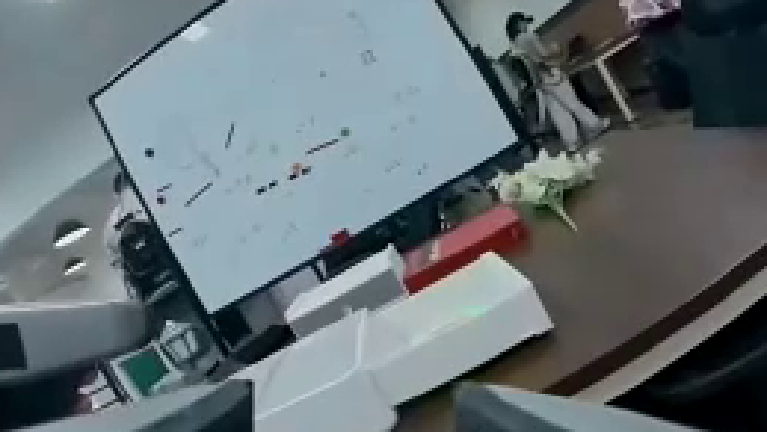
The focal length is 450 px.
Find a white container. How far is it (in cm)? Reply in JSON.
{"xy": [433, 347], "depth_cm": 45.5}
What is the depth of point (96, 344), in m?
0.170
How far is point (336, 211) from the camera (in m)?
1.384
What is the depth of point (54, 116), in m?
3.543
